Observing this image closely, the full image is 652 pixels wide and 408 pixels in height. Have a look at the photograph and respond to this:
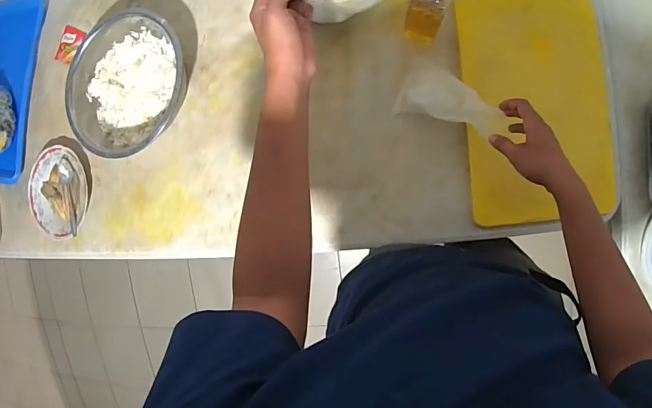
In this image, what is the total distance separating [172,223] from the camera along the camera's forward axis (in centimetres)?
81.8

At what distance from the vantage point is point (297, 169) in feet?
1.539

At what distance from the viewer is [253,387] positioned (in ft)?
0.901

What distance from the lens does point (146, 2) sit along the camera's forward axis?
2.525 ft

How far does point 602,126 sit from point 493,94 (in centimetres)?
23.0

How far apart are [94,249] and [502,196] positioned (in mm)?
875

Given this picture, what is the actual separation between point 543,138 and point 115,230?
837mm

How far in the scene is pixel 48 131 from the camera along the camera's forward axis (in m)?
0.842

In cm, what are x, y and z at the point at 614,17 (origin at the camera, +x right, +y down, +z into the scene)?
(58.5, -39.2, 66.2)

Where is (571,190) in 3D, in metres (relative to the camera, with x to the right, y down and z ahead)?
(0.311, -0.015, 0.471)

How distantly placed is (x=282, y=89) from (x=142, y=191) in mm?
510

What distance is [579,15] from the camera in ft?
2.200

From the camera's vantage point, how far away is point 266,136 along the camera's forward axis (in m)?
0.455

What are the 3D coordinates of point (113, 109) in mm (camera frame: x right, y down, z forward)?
(-451, -187, 786)

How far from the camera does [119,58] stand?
0.763 meters

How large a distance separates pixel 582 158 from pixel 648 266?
0.299 metres

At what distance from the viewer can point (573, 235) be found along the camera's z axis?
0.462 m

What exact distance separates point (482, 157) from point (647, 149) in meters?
0.374
